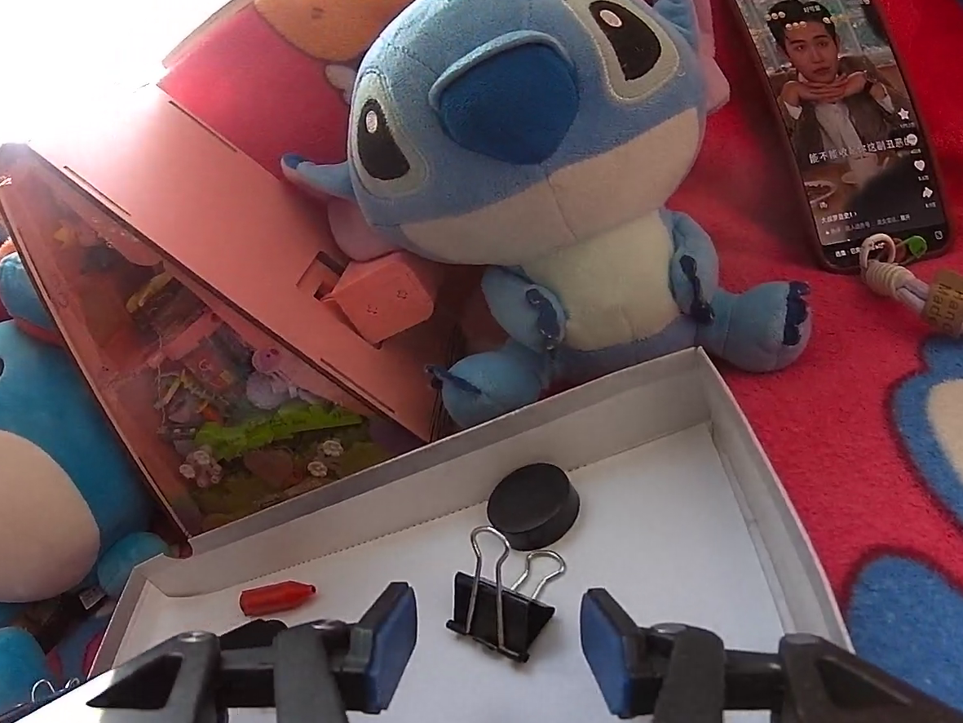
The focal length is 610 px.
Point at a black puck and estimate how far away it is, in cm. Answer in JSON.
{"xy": [536, 500], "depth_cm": 21.6}
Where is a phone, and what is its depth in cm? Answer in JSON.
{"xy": [862, 161], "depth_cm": 23.1}
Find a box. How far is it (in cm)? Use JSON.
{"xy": [690, 530], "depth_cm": 19.0}
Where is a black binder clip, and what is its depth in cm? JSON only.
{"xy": [491, 610], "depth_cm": 19.0}
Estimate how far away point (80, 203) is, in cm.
19.1
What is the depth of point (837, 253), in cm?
25.2
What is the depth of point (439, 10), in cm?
17.0
